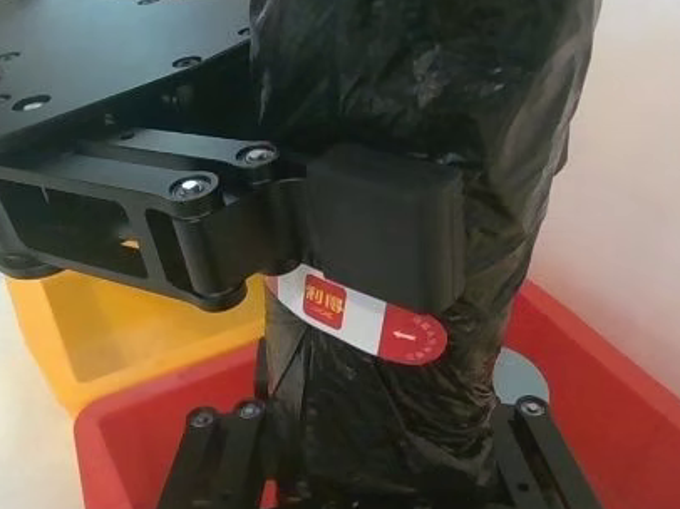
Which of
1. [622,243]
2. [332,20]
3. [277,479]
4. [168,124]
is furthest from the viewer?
[622,243]

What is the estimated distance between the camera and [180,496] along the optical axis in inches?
5.08

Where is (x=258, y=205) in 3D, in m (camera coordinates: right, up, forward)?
(-0.012, 0.007, 0.098)

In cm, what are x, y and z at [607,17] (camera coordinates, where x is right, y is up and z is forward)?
(13.3, 11.8, 32.2)

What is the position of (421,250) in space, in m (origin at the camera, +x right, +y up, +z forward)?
(0.011, 0.001, 0.088)

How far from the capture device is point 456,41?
0.268 feet

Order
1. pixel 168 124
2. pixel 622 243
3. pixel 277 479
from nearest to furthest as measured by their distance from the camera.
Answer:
pixel 168 124 → pixel 277 479 → pixel 622 243

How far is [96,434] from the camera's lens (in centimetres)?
26.7

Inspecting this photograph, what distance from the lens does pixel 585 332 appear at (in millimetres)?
332

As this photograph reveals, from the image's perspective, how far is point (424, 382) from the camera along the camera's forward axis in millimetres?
108

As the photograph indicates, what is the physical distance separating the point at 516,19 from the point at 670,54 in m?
0.26

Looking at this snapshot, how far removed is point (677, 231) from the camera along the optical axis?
0.32 metres

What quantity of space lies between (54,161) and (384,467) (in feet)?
0.25

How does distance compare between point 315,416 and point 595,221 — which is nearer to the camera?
point 315,416

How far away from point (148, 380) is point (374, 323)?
0.703 ft

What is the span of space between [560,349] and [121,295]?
26.6cm

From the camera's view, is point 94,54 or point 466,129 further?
point 94,54

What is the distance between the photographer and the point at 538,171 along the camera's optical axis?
0.10 meters

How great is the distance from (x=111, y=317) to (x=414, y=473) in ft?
1.07

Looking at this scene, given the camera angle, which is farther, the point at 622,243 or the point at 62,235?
the point at 622,243

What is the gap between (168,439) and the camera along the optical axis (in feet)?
0.99

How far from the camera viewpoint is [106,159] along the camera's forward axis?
94 millimetres
